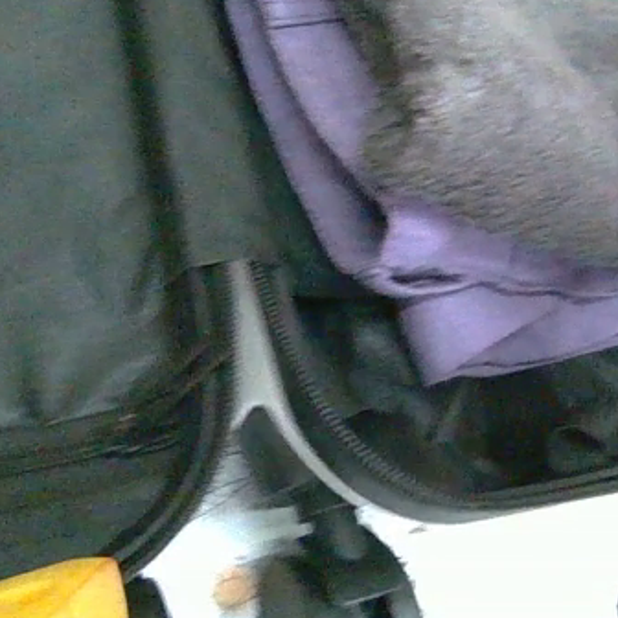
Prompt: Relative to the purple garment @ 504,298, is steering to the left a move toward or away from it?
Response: away from

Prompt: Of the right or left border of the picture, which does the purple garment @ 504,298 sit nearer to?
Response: right

